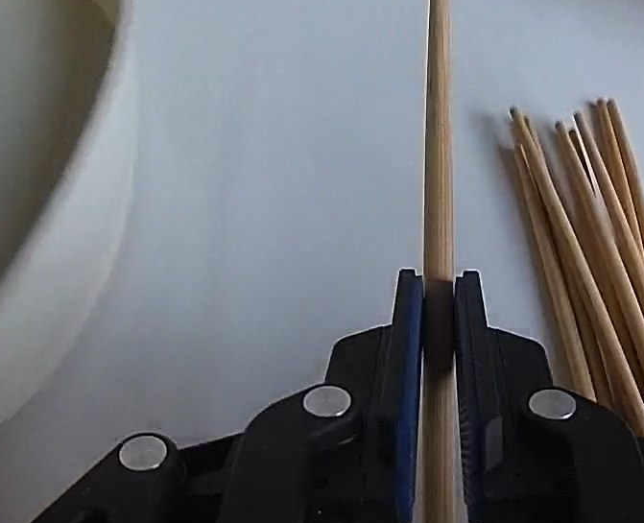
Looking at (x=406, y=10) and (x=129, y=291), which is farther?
(x=406, y=10)

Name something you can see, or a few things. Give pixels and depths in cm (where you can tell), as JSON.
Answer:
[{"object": "white tub", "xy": [93, 162], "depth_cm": 16.2}, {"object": "single chopstick", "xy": [439, 114]}]

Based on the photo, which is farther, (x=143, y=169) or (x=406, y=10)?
(x=406, y=10)

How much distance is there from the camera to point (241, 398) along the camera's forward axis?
0.211 metres

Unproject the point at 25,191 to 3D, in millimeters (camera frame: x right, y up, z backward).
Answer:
(-120, 22, -216)

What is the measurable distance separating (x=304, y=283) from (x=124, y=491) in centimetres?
16.4

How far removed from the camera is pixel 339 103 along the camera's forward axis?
0.263 meters

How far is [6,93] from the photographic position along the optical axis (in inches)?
9.26

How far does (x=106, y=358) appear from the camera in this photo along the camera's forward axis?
216mm

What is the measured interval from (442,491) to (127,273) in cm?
15.7

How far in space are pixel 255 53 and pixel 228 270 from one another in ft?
0.370

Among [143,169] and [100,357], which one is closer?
[100,357]

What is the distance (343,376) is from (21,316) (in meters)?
0.104

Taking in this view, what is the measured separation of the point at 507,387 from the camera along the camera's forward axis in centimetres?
8.5

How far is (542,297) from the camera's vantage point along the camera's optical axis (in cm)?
22.5

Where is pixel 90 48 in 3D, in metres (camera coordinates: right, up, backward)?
(-0.110, 0.091, -0.245)

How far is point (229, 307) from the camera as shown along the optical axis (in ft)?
0.737

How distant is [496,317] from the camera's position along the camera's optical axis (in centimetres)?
22.2
